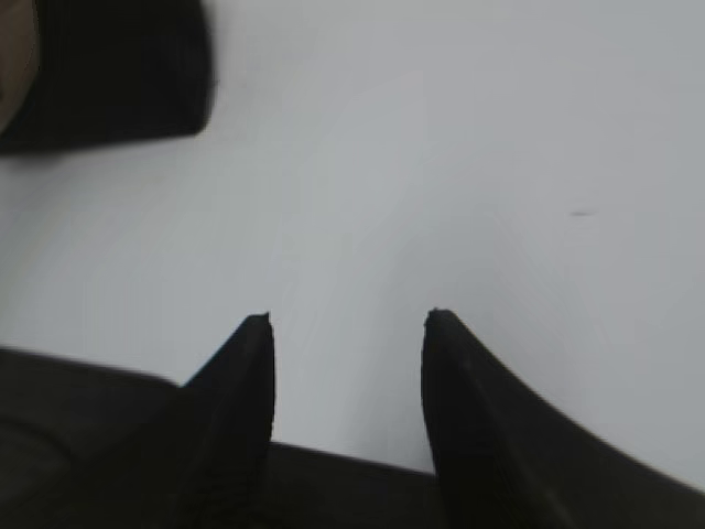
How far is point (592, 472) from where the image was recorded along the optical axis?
0.212ft

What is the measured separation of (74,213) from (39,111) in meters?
0.068

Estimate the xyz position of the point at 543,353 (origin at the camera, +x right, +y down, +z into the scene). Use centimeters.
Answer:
(10.8, 6.2, 31.1)

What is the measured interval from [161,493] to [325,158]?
334mm

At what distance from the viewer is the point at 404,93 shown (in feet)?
1.330

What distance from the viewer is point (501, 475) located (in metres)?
0.069

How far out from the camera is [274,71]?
42.3cm

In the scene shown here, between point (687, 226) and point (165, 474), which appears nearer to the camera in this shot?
point (165, 474)

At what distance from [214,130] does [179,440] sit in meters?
0.353

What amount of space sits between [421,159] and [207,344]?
187 mm

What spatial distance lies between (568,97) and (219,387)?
0.378 m

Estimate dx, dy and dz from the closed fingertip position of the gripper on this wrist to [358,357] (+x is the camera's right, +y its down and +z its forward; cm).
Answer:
(0.3, 4.0, 19.4)

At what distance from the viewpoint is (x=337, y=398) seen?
306 mm

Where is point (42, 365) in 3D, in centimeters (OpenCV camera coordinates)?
(-18.5, 7.1, 32.2)

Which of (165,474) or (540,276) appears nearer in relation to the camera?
(165,474)

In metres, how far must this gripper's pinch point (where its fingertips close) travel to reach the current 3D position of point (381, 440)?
0.192

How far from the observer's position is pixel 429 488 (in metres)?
0.283

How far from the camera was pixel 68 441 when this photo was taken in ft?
0.988

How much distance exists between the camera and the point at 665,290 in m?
0.324

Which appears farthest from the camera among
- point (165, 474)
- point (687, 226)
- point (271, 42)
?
point (271, 42)

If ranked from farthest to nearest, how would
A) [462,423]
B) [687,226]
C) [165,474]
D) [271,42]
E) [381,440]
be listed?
[271,42], [687,226], [381,440], [462,423], [165,474]

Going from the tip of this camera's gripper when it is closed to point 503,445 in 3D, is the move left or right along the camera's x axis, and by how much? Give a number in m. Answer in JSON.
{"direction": "right", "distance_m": 0.021}

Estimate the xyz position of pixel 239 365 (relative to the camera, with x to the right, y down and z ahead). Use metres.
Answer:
(-0.020, 0.021, 0.093)

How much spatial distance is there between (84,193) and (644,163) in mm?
384

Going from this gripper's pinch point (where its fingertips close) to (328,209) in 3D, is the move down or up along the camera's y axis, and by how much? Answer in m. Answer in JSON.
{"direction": "up", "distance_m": 0.049}

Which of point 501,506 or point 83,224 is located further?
point 83,224

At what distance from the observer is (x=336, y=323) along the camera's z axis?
1.069 ft
